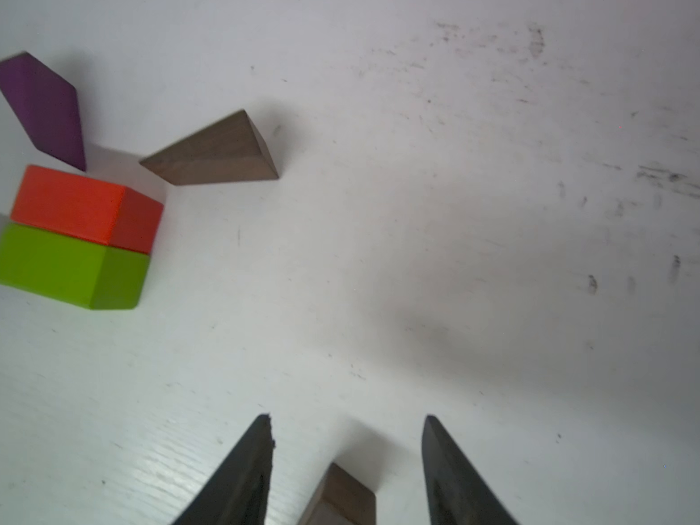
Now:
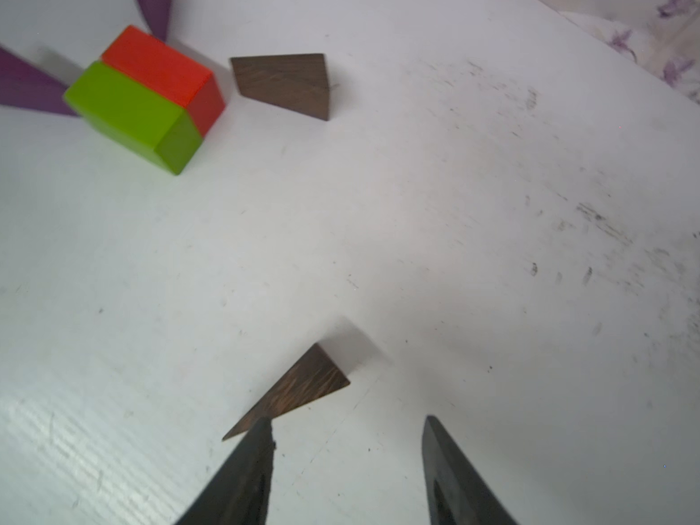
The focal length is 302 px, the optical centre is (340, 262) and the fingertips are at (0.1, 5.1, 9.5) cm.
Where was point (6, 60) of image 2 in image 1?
out of view
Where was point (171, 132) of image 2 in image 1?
[102, 277]
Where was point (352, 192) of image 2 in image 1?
[329, 259]
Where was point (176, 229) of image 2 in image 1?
[149, 370]
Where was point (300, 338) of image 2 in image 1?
[312, 460]
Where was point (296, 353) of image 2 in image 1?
[312, 480]
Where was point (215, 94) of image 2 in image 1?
[144, 202]
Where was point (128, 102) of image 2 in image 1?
[49, 261]
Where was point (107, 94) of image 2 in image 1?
[26, 260]
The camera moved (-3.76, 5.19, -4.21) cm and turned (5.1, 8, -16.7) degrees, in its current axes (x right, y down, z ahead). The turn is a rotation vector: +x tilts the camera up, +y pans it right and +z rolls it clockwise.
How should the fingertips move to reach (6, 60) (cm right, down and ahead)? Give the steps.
Match in image 1: out of view, so can't triangulate
Depth by eye ≈ 17.0 cm
Right of the camera ≈ -19.0 cm
Down from the camera ≈ -10.6 cm
Offset = (right, down, depth) - fingertips = (-19.0, -10.6, 17.0) - (0.1, 5.1, 9.5) = (-19.1, -15.7, 7.5) cm
Between the fingers? no
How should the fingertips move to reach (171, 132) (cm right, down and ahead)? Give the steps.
Match in image 1: (102, 277)
Lens distortion: small
With the camera's turn undone = (102, 277) rotated by (-5.1, -8, 16.7) degrees = (28, 222)
Disparity in x = 28 - 171 = -143 px
Pixels from centre = 28 - 340 = -312 px
Depth = (focal length · move right - pixels from centre · move ahead) / disparity = (302 · (-3.76) - (-312) · (-4.21)) / (-143) = (-1135.52 - 1313.52) / (-143) = -2449.04 / (-143) = 17.1 cm
Right of the camera ≈ -9.6 cm
Down from the camera ≈ -6.9 cm
Offset = (right, down, depth) - fingertips = (-9.6, -6.9, 17.1) - (0.1, 5.1, 9.5) = (-9.7, -12.0, 7.6) cm
Between the fingers? no
